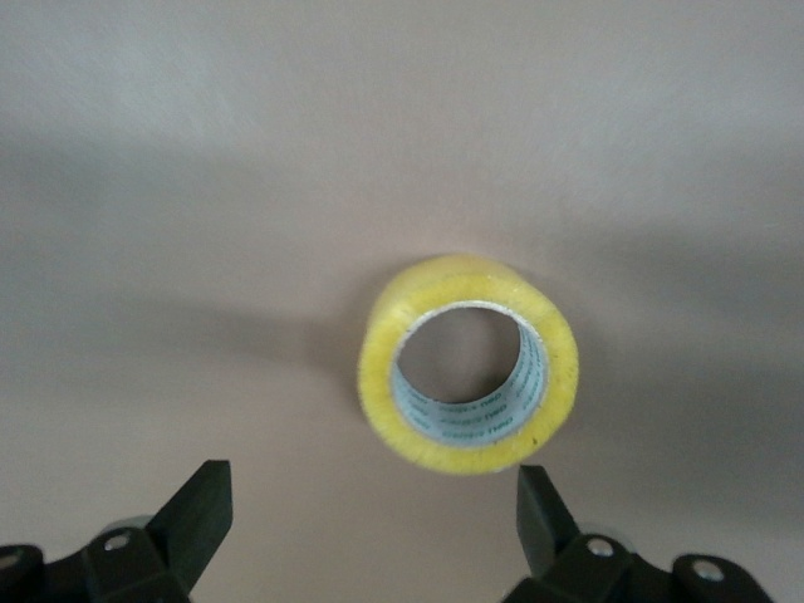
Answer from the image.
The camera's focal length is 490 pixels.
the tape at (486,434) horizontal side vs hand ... right
